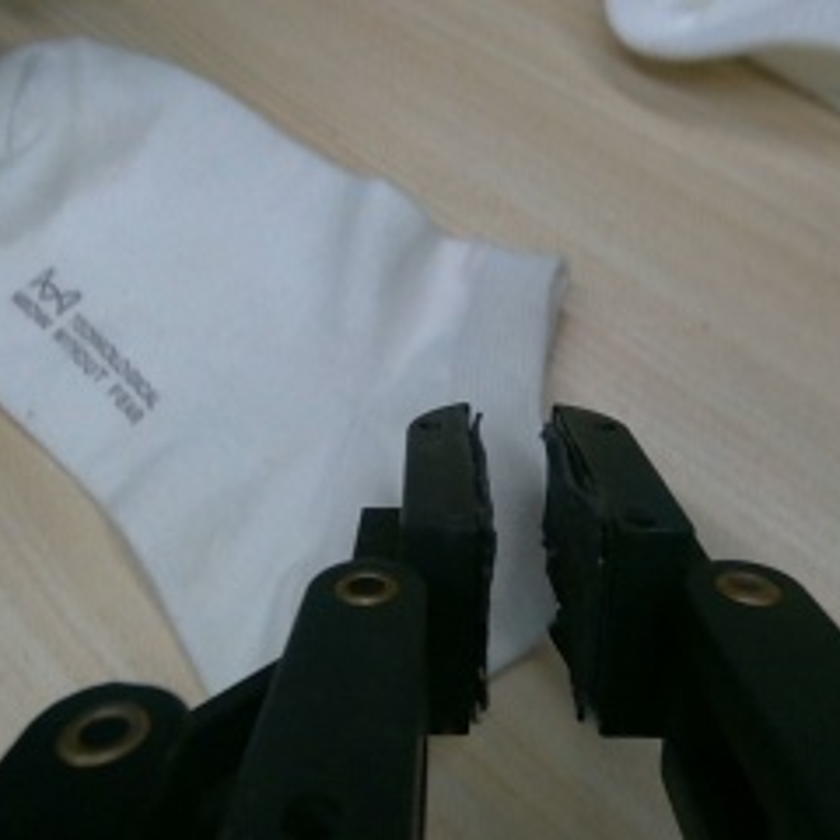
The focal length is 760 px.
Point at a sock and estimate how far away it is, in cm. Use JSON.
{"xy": [201, 299], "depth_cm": 15.1}
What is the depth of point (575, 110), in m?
0.166
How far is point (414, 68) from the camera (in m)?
0.175
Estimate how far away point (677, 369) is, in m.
0.138
